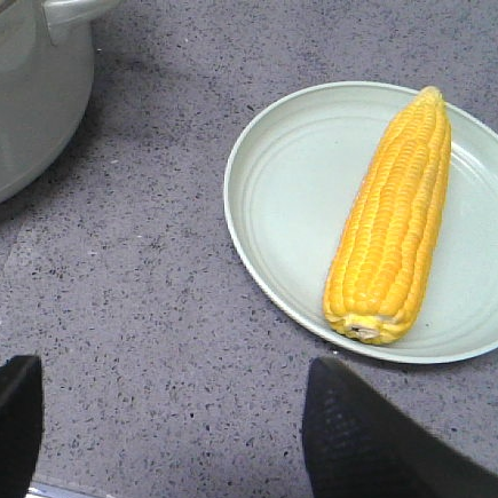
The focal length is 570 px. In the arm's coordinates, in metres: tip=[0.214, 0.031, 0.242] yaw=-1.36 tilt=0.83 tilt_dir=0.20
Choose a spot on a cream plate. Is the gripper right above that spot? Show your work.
Cream plate: at (297, 166)
Where the gripper would land: (164, 478)
Offset right in the image ≈ 0.083 m
Offset up in the image ≈ 0.192 m
Image right, in the arm's axes = (cos(yaw), sin(yaw)) = (cos(-1.36), sin(-1.36)) = (0.209, -0.978)
Image up, in the arm's axes = (-sin(yaw), cos(yaw)) = (0.978, 0.209)
Move = offset right * image right + offset up * image up = 0.083 * (0.209, -0.978) + 0.192 * (0.978, 0.209) = (0.205, -0.041) m
New position = tip + move = (0.214, 0.031) + (0.205, -0.041) = (0.419, -0.010) m
Length of the move = sqrt(0.205^2 + (-0.041)^2) = 0.209 m
Lined up (within 0.02 m)? 0.209 >= 0.02, so no
